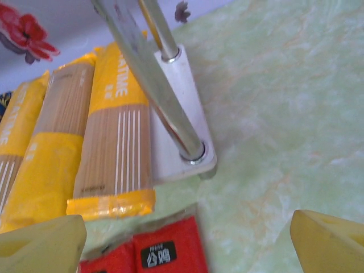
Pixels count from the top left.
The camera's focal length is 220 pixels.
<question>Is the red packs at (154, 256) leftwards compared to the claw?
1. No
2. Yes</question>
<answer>2.</answer>
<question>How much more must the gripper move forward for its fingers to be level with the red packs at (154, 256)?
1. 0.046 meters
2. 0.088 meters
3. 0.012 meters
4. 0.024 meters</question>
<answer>2.</answer>
